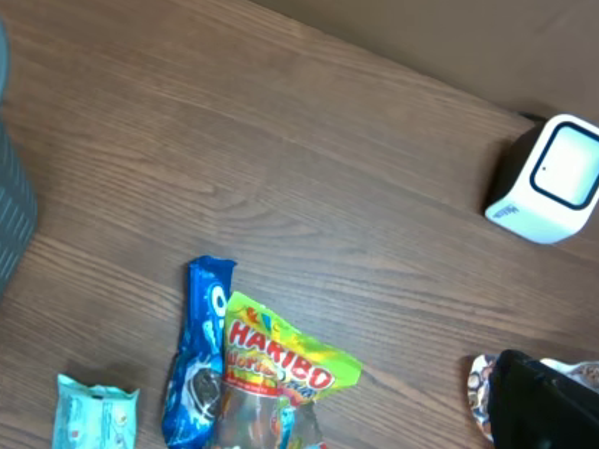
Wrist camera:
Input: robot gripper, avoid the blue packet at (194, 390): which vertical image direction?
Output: up
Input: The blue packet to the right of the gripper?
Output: no
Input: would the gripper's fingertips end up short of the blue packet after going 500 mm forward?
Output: no
